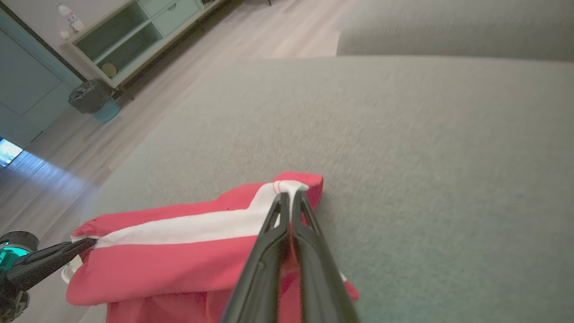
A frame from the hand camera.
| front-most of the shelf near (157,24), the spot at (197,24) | the shelf near (157,24) |
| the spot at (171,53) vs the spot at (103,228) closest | the spot at (103,228) |
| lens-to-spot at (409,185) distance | 18.5 centimetres |
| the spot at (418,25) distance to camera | 39.9 centimetres |
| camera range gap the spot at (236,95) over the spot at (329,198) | 18.5 centimetres |
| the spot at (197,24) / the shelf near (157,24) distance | 65.5 centimetres |
